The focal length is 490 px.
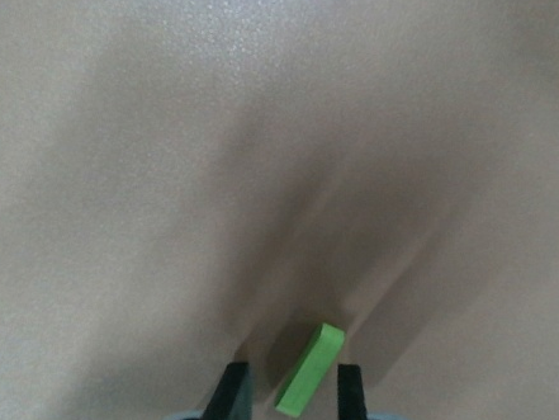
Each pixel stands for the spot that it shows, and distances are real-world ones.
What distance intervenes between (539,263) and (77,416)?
0.516 ft

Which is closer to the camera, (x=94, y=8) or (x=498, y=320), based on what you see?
(x=94, y=8)

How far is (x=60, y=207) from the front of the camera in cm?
14.8

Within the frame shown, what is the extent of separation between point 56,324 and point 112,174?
50mm

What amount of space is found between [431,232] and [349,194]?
0.029 metres

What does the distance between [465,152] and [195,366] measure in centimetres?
10.8

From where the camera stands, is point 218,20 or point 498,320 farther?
point 498,320

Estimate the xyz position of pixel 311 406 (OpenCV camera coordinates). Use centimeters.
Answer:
(1.1, 6.6, 16.3)

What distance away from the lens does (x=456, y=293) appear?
6.09 inches

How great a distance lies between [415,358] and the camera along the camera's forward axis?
0.523ft

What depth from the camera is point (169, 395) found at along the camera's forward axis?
6.34 inches

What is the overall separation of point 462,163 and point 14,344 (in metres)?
0.147

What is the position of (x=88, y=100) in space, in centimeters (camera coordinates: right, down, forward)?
(-5.3, -3.0, 14.1)

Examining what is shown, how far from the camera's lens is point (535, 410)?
165 millimetres

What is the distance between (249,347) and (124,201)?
2.32 inches

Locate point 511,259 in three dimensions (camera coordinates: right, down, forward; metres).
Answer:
(0.075, 0.016, 0.152)

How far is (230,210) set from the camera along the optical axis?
5.83 inches

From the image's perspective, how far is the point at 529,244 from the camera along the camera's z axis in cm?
15.1

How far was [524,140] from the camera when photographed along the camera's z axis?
0.144m

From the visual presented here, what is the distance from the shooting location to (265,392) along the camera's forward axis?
0.161m
